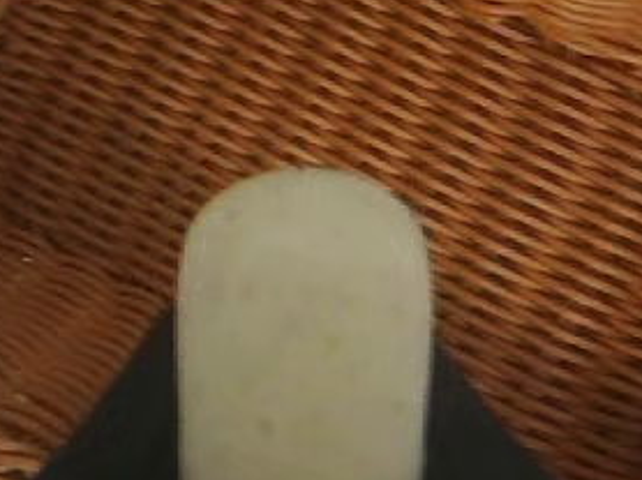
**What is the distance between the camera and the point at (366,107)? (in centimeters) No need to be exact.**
About 33 cm

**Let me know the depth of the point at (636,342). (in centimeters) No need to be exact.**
About 32 cm

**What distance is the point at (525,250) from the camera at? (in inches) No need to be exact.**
About 13 in

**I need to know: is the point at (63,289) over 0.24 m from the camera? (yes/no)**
Yes

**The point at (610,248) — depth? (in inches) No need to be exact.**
About 13 in

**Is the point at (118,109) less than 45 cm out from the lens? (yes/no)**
Yes

